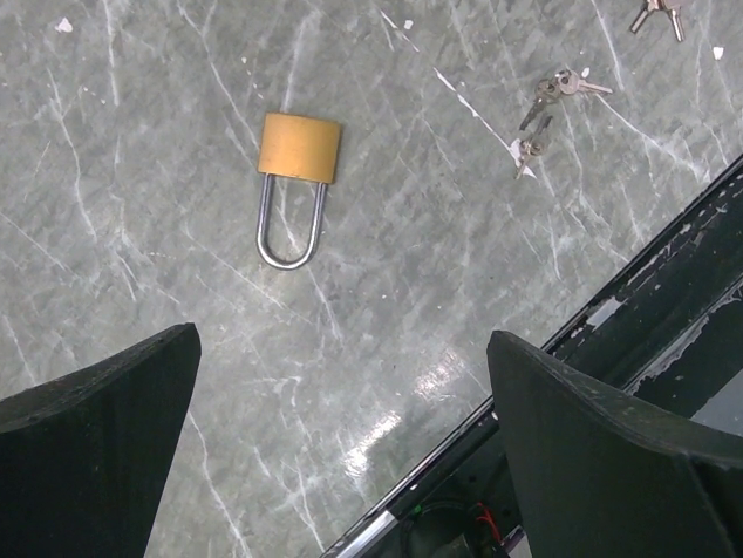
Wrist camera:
Give the horizontal offset in the image from the fingertips to the key seen at (573, 86). No need to be exact. -> right 0.17 metres
Give the horizontal offset in the image from the fingertips to the brass padlock seen at (300, 141). No need to be exact. -> left 0.04 metres
What's the forward offset of the key seen at (573, 86) from the fingertips along the tool axis? No need to be exact. -> 0.28 metres
How far ahead of your fingertips is the brass padlock seen at (300, 141), counting only the way the gripper faces? No need to be exact. -> 0.23 metres
